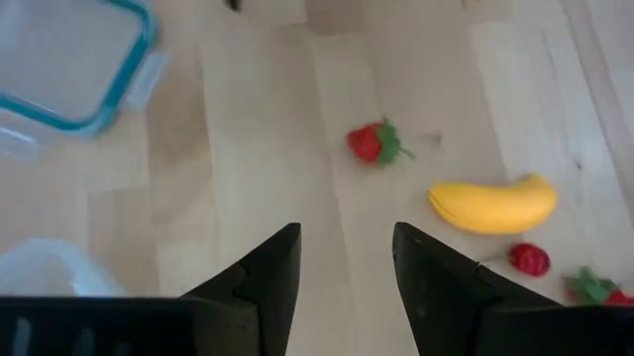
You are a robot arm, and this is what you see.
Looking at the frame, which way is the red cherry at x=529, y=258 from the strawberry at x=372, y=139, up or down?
Down
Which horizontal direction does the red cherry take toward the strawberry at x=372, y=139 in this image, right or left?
Left
